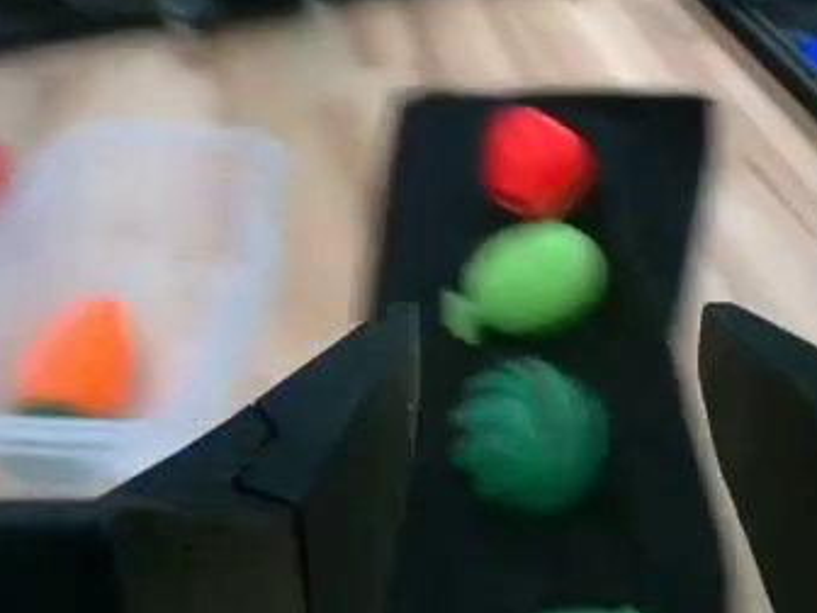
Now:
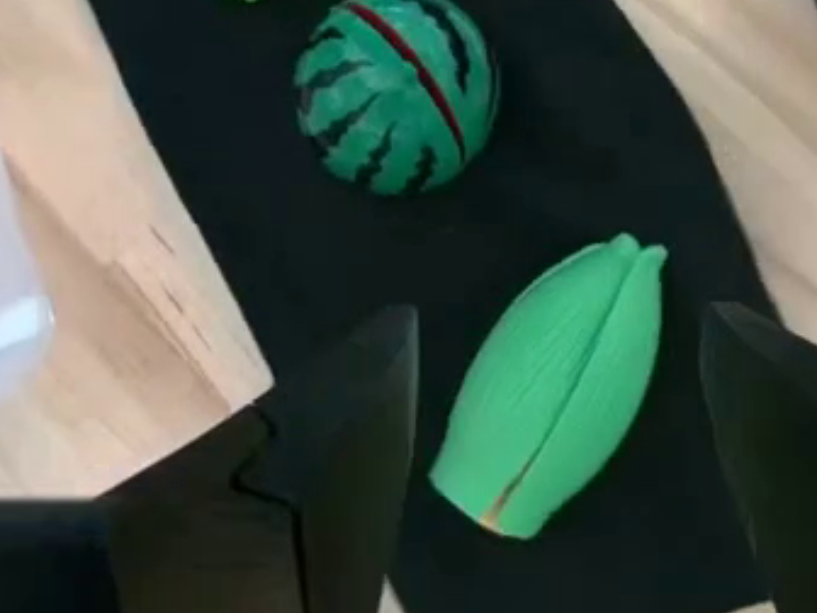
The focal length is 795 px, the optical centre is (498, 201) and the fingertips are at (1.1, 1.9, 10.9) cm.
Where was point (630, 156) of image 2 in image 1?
[657, 549]
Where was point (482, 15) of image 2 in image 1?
[613, 419]
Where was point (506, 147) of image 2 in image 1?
[590, 513]
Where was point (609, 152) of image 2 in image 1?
[642, 539]
